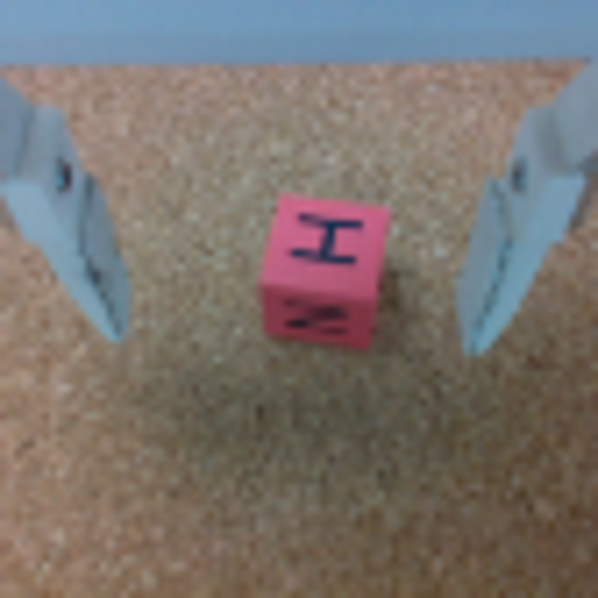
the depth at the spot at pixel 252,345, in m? Around 0.247 m.
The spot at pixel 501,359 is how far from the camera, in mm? Looks like 242 mm.
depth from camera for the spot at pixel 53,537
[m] Its depth is about 0.217 m.
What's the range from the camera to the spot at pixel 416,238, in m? 0.266 m or so.
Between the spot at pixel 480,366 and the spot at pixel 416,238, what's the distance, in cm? 5.3 cm or so.
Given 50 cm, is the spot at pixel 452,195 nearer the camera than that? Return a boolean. true
